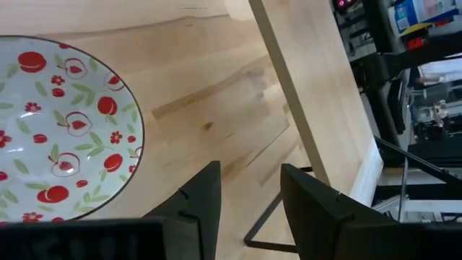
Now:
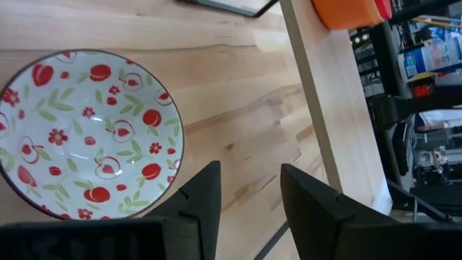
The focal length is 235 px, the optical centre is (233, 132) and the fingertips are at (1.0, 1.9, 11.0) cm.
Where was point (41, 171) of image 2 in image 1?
out of view
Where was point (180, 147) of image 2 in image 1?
[141, 134]
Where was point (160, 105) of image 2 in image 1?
[112, 90]
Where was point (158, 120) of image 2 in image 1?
[114, 107]
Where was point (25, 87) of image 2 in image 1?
out of view
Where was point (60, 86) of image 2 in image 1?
out of view
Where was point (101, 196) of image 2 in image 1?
[58, 195]
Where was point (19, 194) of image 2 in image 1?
out of view
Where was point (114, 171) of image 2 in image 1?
[73, 167]
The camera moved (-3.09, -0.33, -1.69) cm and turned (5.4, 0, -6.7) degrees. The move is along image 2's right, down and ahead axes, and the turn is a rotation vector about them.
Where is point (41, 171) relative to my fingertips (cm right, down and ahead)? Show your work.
Same point in image 1: out of view, so can't triangulate
Depth by eye ≈ 16.7 cm
Right of the camera ≈ -13.8 cm
Down from the camera ≈ 2.8 cm
From the fingertips = (right, down, depth) − fingertips = (-13.8, 2.8, 16.7) − (1.0, 1.9, 11.0) = (-14.8, 0.9, 5.7) cm
Between the fingers? no
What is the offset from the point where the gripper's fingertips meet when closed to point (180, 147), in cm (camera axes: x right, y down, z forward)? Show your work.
Same point in image 1: (141, 134)
Lens distortion: small
Without the rotation = (141, 134) rotated by (-5.4, 0, 6.7) degrees = (140, 145)
Shift in x = 140 − 180 = -40 px
Pixels from centre = 140 − 233 = -93 px
Depth = (focal length × move right − pixels from centre × move ahead) ÷ shift = (235 × (-3.09) − (-93) × (-1.69)) ÷ (-40) = (-726.15 − 157.17) ÷ (-40) = -883.32 ÷ (-40) = 22.1 cm
Right of the camera = (x − centre x) × depth ÷ focal length = (180 − 233) × 22.1 ÷ 235 = -5.0 cm
Down from the camera = (y − centre y) × depth ÷ focal length = (147 − 132) × 22.1 ÷ 235 = 1.4 cm
From the fingertips = (right, down, depth) − fingertips = (-5.0, 1.4, 22.1) − (1.0, 1.9, 11.0) = (-6.0, -0.5, 11.1) cm
Between the fingers? no
